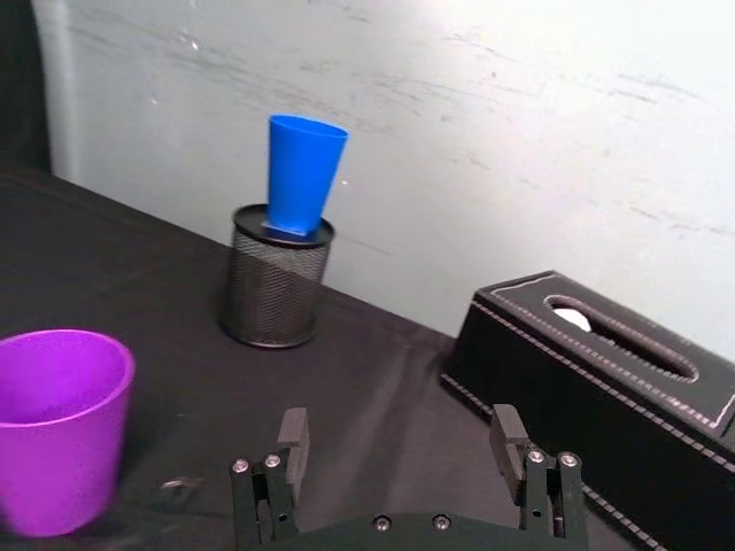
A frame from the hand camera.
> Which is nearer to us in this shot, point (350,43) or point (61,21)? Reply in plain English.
Pretty sure it's point (350,43).
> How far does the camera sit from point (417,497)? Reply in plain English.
27.8 centimetres from the camera.
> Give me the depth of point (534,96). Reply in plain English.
Point (534,96) sits about 58.7 centimetres away.
